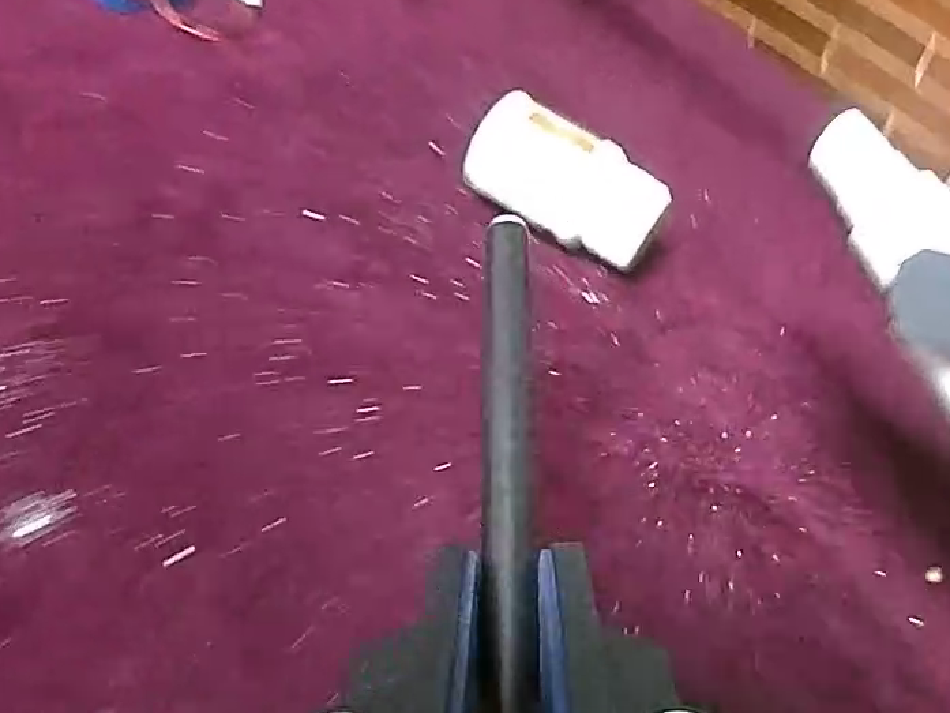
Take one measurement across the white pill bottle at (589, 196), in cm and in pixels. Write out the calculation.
True size: about 6.2 cm
Endpoints: (474, 130), (656, 234)
Size in pixels = sqrt((656 - 474)^2 + (234 - 130)^2) = 210 px
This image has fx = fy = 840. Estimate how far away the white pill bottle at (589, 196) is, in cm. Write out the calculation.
Distance from the camera = focal length * true size / size in pixels = 840 * 6.2 / 210 = 24.8 cm
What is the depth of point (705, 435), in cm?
22.5
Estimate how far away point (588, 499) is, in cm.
20.2
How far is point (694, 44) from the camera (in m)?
0.374
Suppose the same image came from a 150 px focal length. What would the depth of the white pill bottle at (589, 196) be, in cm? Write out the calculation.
Distance from the camera = focal length * true size / size in pixels = 150 * 6.2 / 210 = 4.4 cm
